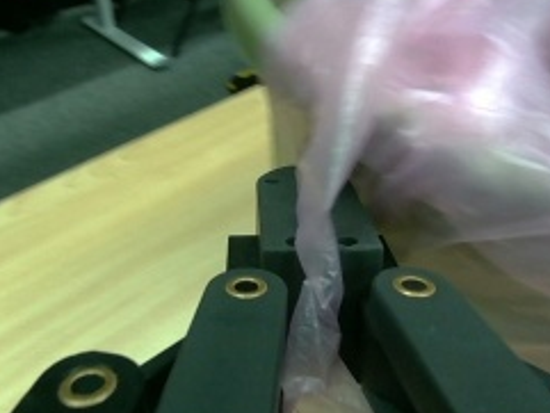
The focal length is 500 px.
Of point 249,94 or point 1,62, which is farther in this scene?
point 1,62

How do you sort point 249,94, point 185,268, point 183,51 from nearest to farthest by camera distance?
point 185,268
point 249,94
point 183,51

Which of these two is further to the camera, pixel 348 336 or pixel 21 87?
pixel 21 87

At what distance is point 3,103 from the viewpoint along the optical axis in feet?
5.091

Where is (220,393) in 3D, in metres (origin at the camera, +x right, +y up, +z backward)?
(-0.006, -0.021, -0.056)

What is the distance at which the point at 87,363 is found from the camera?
0.206 feet

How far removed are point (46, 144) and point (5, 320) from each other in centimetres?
127.7

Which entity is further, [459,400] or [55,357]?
[55,357]

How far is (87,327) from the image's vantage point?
10.63 inches

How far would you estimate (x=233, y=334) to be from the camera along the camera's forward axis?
6.6cm

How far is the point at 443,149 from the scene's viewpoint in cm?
10.0

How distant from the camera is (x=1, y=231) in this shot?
31.7 cm

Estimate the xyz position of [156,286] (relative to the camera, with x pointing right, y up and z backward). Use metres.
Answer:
(-0.071, -0.048, -0.293)

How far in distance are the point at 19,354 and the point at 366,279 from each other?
0.772 ft

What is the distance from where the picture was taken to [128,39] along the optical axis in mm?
1850

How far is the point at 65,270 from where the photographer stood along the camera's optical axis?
0.298 meters

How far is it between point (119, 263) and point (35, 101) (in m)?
1.492

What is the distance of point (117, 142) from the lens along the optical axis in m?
1.447

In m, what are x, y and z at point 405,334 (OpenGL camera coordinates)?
(0.018, -0.017, -0.068)

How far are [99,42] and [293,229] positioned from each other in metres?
2.025

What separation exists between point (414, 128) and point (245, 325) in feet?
0.191

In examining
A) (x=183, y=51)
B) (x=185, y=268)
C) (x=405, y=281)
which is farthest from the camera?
(x=183, y=51)
